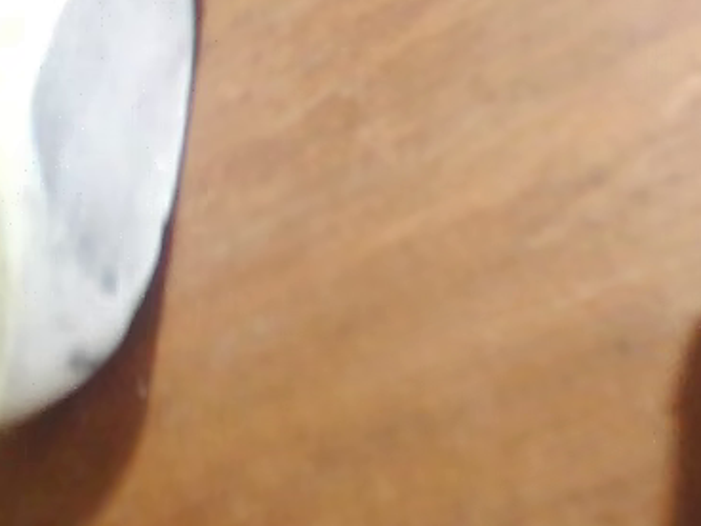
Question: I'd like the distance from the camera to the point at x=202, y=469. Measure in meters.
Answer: 0.080 m

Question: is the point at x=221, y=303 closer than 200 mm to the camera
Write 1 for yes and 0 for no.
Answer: 1

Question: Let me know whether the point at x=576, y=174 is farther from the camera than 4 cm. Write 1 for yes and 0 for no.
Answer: 1

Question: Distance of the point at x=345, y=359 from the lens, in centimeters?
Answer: 7.3 cm

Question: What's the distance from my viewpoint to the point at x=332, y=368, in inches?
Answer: 2.9 in

